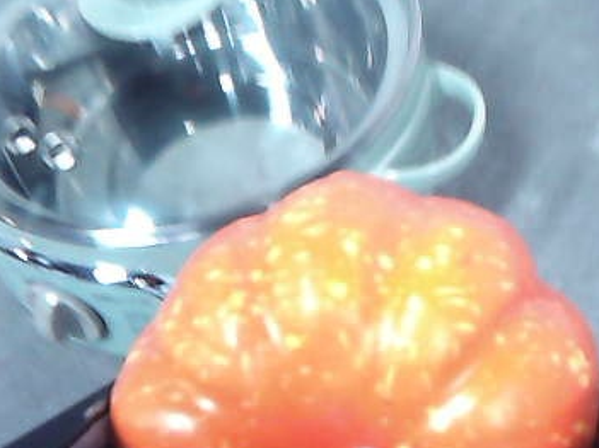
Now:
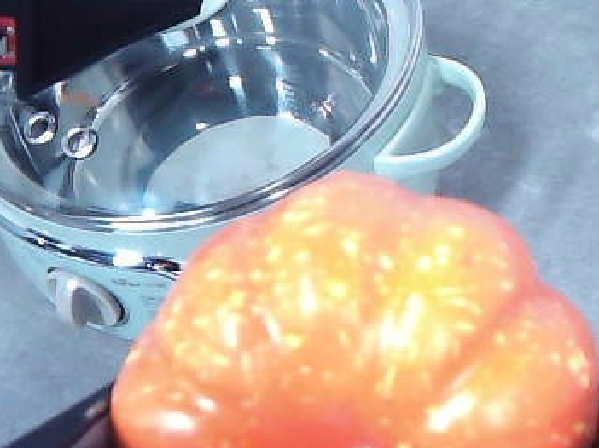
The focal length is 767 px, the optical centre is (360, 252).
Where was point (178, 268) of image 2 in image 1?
[163, 283]
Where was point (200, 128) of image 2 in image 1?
[189, 134]
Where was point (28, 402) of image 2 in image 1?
[7, 415]
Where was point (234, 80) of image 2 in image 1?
[226, 84]
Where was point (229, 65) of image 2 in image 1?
[221, 68]
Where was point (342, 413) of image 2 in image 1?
moved
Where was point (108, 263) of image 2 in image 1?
[90, 278]
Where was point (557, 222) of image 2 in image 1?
[556, 236]
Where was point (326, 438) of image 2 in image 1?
moved
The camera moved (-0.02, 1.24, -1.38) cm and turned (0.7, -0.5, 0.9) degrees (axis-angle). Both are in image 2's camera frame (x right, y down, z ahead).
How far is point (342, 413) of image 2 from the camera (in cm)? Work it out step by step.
Match in image 1: it moved, so can't triangulate
Depth ≈ 9.8 cm
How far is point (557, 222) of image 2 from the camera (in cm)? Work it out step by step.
Match in image 1: (556, 236)
Lens distortion: small
Corrected for the turn = (556, 236) rotated by (-0.7, 0.5, -0.9) degrees = (563, 242)
Disparity in y = 242 - 222 = 20 px
Pixels from centre = 242 - 252 = -10 px
Depth = (focal length * move down - pixels from centre * move ahead) / disparity = (767 * 1.24 - (-10) * (-1.38)) / 20 = (951.08 - 13.8) / 20 = 937.28 / 20 = 46.9 cm
